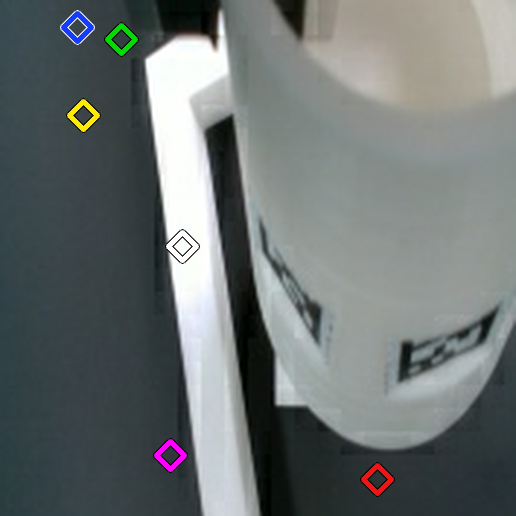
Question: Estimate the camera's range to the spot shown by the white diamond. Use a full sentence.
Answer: From the viewpoint of this photo, the spot shown by the white diamond is 0.233 m away.

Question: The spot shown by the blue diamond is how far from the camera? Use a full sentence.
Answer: The distance between the lens and the spot shown by the blue diamond is 0.289 m.

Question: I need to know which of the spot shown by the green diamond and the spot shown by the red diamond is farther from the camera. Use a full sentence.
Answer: Comparing the spot shown by the green diamond with the spot shown by the red diamond, the object at greater depth is the spot shown by the green diamond.

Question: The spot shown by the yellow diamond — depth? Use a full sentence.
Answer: The range from the camera to the spot shown by the yellow diamond is 0.283 m.

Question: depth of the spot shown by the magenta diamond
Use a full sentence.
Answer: From where the picture was taken, the spot shown by the magenta diamond is about 0.255 m away.

